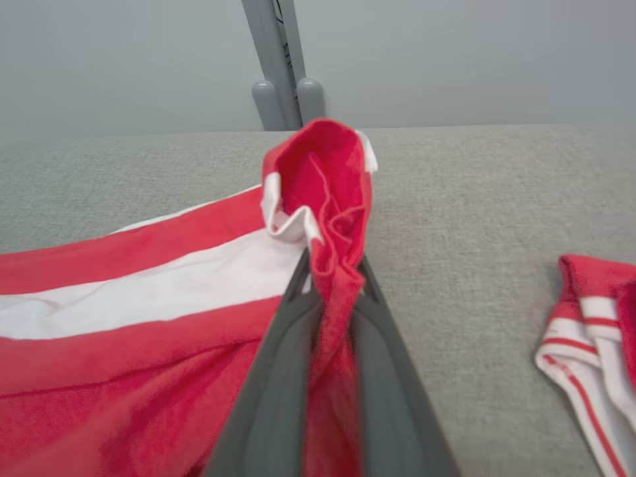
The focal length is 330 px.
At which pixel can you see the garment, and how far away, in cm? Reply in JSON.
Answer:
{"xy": [79, 331], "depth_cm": 16.2}

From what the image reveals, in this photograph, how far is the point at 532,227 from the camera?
16.8 cm

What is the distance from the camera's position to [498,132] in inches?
8.94

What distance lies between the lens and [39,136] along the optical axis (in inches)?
25.51

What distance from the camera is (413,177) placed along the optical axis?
0.202 metres

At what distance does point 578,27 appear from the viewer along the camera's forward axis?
1.189 ft

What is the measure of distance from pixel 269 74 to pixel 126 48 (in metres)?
0.208

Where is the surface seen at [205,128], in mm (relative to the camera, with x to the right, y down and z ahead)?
(-196, -192, 571)

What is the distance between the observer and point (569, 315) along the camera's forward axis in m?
0.130

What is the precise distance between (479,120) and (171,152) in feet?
1.485

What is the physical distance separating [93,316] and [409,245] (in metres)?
0.163

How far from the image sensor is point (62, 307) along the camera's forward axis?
0.171 m

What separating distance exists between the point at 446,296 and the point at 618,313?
0.216ft

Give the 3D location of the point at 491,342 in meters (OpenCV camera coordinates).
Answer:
(0.075, 0.045, 0.137)

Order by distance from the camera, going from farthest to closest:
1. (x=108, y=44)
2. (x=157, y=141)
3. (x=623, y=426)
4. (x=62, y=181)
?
(x=108, y=44), (x=157, y=141), (x=62, y=181), (x=623, y=426)

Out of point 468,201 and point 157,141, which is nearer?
point 468,201

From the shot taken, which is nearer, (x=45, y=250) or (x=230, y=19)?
(x=45, y=250)

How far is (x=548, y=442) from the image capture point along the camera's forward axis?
0.114 metres
